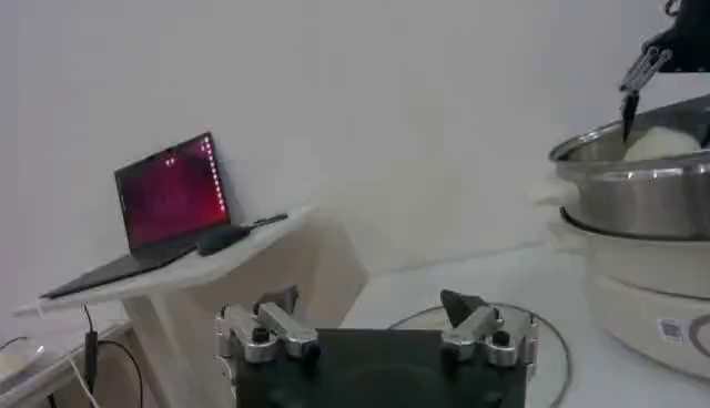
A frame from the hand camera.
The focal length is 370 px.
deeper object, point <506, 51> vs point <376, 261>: point <376, 261>
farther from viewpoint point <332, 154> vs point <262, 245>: point <332, 154>
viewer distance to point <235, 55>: 85.0 cm
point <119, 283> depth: 69.1 cm
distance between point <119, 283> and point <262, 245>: 30.2 cm
